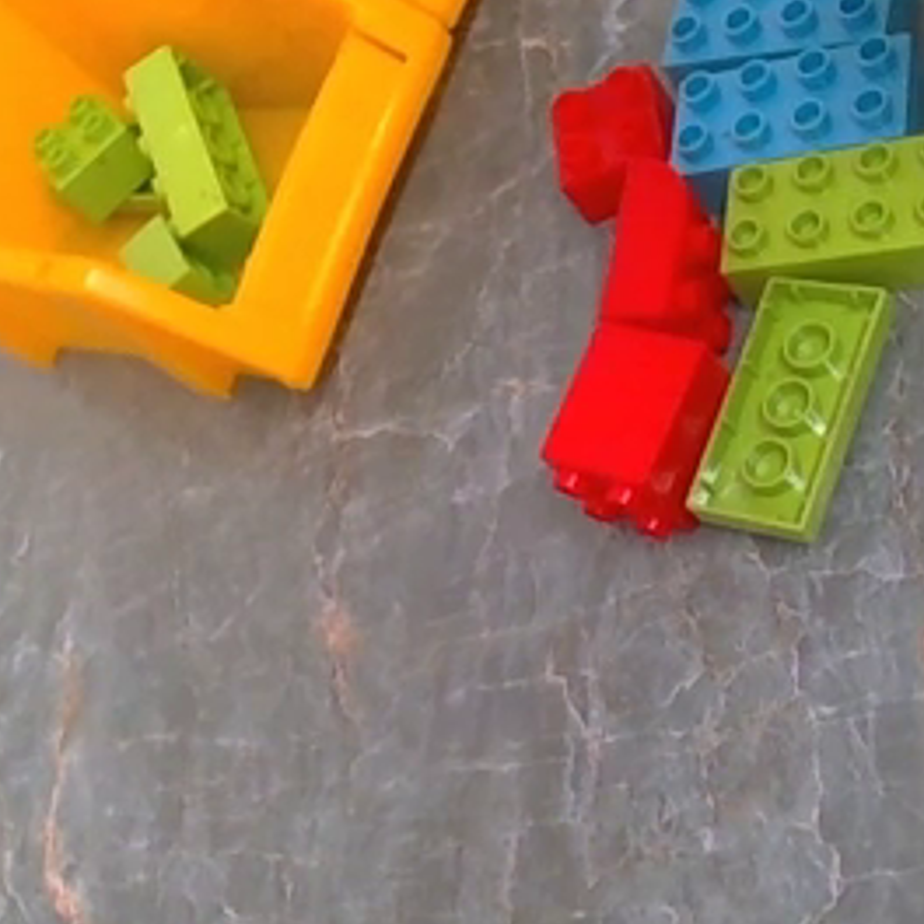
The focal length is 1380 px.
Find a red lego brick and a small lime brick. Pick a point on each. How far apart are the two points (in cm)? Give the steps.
Red lego brick: at (628, 439), depth ≈ 32.7 cm
Small lime brick: at (890, 211), depth ≈ 32.8 cm
Difference in the image plane ≈ 8.3 cm
Depth difference = 32.8 - 32.7 = 0.1 cm
Straight-line distance = √(difference in the image plane² + depth difference²) = √(8.3² + 0.1²) = 8.3 cm
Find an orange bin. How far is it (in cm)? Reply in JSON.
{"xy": [330, 64], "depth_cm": 43.5}
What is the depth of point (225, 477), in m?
0.428
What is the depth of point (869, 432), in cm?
33.4
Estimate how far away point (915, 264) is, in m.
0.331
